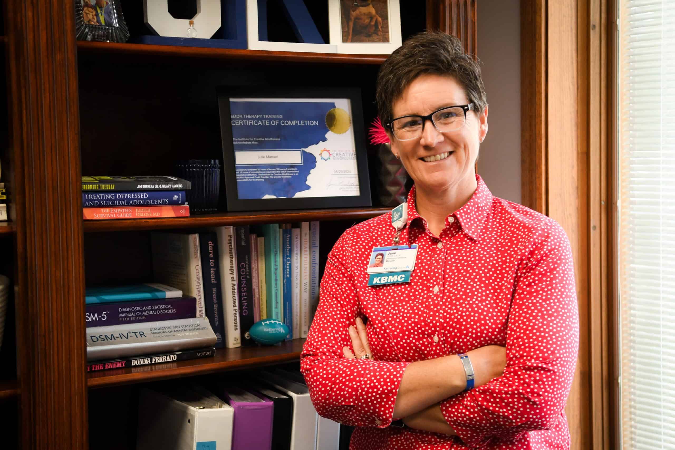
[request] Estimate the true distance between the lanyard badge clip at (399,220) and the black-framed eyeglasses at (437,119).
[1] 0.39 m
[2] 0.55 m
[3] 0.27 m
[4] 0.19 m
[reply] 4
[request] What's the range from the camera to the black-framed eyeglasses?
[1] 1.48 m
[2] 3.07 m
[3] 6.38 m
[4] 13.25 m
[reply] 1
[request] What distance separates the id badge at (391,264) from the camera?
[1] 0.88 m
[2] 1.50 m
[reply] 2
